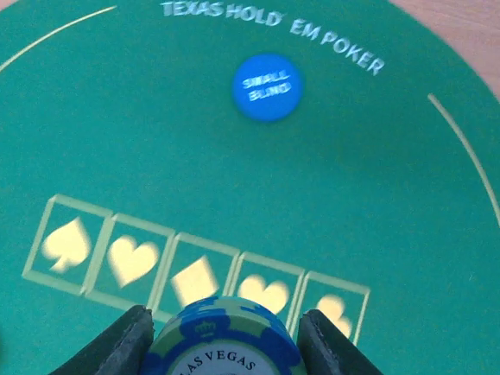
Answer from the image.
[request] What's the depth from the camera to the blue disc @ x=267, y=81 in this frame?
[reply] It's 23.5cm away.
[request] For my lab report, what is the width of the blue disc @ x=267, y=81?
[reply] Close to 4.9cm.
